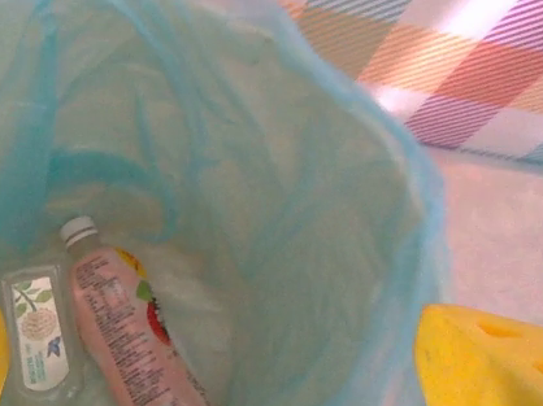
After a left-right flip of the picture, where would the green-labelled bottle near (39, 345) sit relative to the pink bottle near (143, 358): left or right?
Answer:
Right
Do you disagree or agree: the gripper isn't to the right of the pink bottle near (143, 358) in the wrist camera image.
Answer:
Disagree
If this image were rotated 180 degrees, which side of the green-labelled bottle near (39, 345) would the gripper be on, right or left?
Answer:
Left
